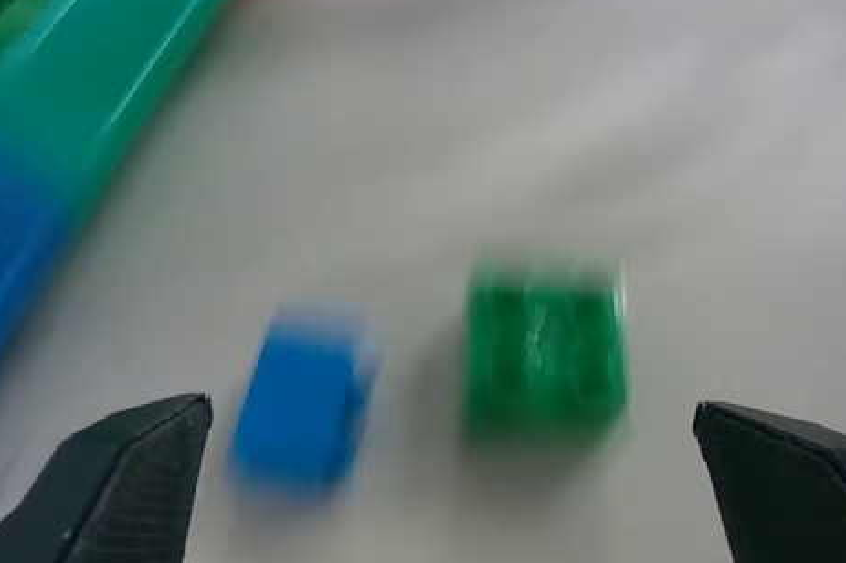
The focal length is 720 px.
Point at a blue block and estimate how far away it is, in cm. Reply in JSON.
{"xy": [300, 424], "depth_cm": 15.0}
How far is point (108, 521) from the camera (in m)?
0.07
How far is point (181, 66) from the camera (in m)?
0.21
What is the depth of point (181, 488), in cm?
9.1
